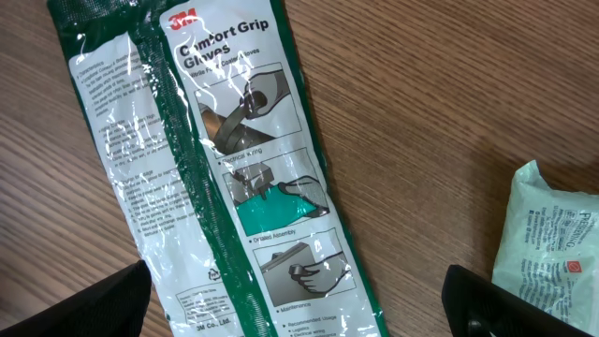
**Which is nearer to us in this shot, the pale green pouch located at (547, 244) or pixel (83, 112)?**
the pale green pouch located at (547, 244)

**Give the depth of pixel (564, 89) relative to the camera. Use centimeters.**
15.7 centimeters

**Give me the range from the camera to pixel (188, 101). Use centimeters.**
17.3 centimeters

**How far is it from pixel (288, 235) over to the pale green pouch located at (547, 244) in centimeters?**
12.9 centimeters

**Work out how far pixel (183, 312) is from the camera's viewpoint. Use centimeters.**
19.3 centimeters

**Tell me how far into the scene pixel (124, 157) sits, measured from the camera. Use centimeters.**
18.5 centimeters

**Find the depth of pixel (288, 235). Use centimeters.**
17.5 centimeters

